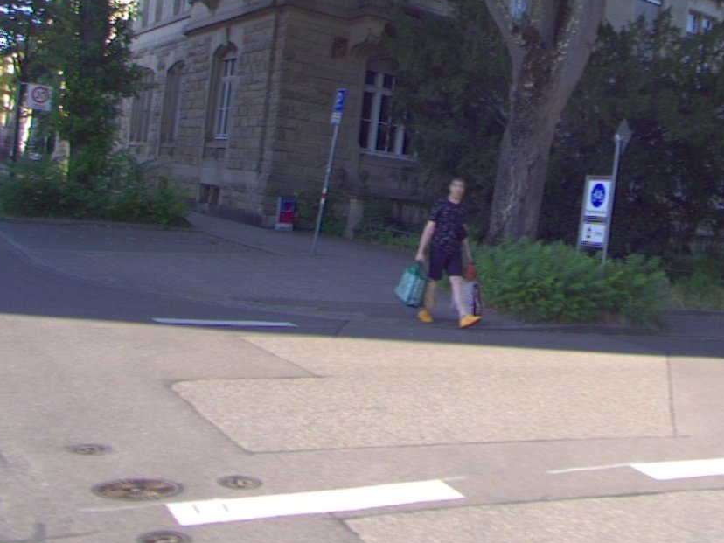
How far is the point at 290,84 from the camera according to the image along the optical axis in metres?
23.8

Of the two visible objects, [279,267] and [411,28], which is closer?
[279,267]

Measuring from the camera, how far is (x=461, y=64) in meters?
21.3

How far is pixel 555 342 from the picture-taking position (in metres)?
11.0

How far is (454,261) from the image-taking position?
1126cm

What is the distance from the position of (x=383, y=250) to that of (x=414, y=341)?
1096 cm

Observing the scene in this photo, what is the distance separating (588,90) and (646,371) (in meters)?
9.20

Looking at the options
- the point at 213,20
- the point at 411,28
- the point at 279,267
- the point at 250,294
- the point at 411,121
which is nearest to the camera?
the point at 250,294

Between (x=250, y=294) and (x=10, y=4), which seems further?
(x=10, y=4)

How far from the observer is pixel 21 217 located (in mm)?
19846

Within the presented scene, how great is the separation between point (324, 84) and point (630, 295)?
13384 mm

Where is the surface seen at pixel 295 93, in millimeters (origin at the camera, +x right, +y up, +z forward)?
(-1789, 4696, 23961)

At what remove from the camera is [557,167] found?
1772 centimetres

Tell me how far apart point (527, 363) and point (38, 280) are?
6.31m

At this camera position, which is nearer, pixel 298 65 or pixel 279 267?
pixel 279 267

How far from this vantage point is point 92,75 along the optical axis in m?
20.8

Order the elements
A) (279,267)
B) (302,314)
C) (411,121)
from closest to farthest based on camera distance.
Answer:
(302,314)
(279,267)
(411,121)

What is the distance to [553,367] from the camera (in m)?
8.76

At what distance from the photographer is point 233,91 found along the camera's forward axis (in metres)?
27.8

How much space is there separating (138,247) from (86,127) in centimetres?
556

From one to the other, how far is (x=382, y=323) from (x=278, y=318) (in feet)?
4.57

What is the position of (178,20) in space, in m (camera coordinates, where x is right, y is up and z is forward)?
(-7.03, 9.43, 34.62)

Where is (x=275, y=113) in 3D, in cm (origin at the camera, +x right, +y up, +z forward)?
(-231, 417, 2402)
